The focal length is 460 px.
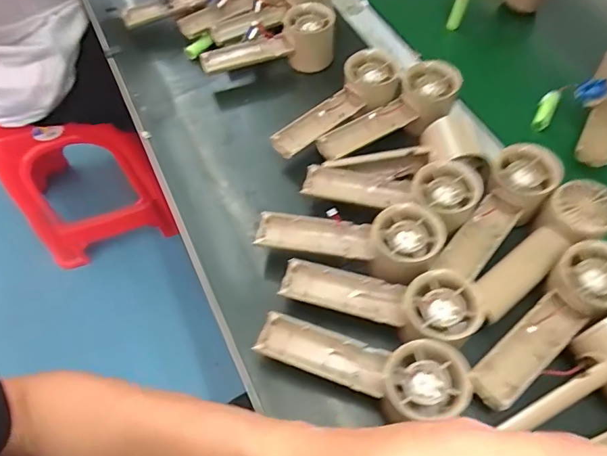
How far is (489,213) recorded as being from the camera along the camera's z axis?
0.406m

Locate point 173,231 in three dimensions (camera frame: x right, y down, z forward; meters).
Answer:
(-0.369, 0.011, 1.332)

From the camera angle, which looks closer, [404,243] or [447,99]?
[404,243]

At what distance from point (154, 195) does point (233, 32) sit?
0.750 metres

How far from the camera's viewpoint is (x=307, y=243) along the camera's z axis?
42.0cm

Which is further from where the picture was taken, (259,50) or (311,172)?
(259,50)

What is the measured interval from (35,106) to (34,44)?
0.108 metres

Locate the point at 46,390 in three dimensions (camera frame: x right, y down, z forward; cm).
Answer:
(-17.2, 10.9, 31.2)

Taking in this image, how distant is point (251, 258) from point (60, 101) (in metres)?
0.656

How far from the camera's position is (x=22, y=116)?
3.067 feet

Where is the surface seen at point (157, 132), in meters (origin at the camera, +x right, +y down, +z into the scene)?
(-0.163, -0.106, 0.533)

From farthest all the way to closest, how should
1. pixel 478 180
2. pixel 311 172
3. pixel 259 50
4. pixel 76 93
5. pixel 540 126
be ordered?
pixel 76 93, pixel 259 50, pixel 540 126, pixel 311 172, pixel 478 180

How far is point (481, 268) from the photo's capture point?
0.382m

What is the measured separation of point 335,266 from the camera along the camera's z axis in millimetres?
391

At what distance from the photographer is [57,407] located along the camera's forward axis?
296 millimetres

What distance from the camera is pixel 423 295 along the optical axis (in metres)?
0.350

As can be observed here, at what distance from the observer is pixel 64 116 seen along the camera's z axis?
0.941m

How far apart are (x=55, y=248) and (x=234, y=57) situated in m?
0.989

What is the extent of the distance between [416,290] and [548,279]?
0.382 ft

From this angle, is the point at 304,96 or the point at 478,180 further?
the point at 304,96

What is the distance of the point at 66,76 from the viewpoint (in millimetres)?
877

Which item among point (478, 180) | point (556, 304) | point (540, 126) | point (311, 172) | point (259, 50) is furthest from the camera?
point (259, 50)

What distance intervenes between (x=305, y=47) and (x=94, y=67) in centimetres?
50.7
